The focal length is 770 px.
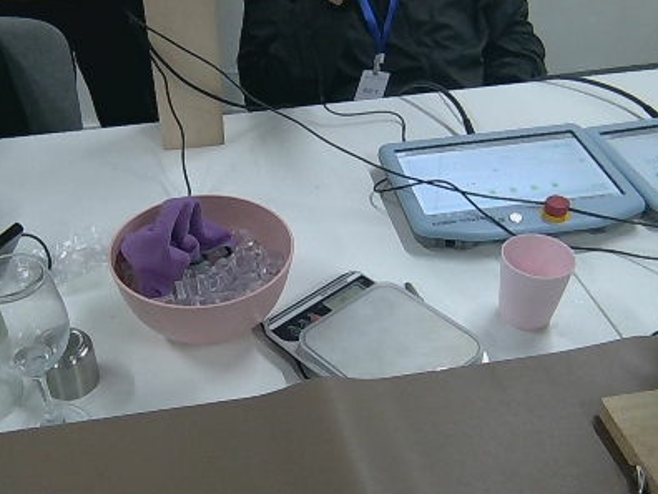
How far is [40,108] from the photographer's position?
127.9 cm

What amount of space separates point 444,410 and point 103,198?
2.007 ft

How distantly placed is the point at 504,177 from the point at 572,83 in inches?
14.70

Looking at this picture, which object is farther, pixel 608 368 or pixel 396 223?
pixel 396 223

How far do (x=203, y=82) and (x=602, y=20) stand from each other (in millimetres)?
2101

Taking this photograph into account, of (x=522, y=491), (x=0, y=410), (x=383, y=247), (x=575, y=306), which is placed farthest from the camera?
(x=383, y=247)

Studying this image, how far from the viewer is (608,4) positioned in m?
2.76

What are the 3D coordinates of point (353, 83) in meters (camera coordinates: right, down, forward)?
(0.041, -0.288, 1.390)

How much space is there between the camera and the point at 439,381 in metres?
0.66

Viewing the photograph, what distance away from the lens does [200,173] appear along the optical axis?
110.4 centimetres

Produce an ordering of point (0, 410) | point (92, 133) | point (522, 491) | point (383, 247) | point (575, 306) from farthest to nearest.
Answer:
point (92, 133) > point (383, 247) > point (575, 306) > point (0, 410) > point (522, 491)

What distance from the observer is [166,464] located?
578 mm

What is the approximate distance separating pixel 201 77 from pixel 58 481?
0.68 metres

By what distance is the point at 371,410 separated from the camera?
2.055ft

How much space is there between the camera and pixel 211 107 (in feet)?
3.69

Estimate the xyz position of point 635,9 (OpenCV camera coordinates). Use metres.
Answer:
(1.055, -0.819, 2.797)

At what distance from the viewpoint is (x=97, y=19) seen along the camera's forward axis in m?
1.38

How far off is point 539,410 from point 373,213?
1.472 ft

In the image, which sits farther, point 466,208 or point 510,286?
point 466,208

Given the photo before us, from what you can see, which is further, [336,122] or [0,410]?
[336,122]

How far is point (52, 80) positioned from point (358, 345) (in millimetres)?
776

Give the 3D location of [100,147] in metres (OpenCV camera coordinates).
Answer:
(-0.346, -0.152, 1.157)

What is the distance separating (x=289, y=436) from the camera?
0.60 m
